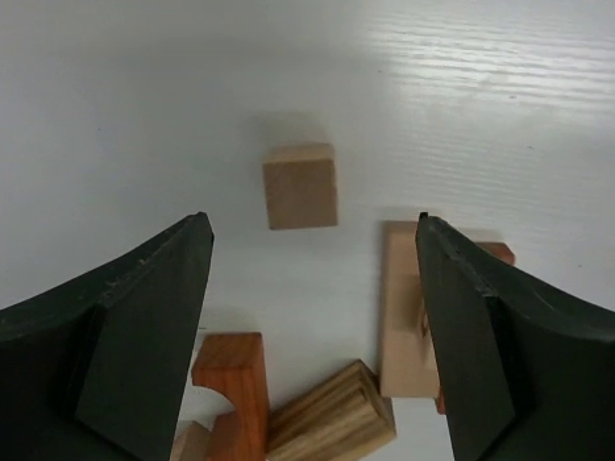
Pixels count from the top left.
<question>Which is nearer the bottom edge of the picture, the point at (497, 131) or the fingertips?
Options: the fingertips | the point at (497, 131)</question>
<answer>the fingertips</answer>
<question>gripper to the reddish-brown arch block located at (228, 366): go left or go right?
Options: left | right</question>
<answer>left</answer>
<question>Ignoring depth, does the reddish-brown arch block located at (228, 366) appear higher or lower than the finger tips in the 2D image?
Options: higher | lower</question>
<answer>lower</answer>
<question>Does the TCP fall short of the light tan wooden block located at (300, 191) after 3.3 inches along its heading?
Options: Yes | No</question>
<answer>No</answer>
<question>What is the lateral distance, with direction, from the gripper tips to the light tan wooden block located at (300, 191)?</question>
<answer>Left 0.3 inches.</answer>
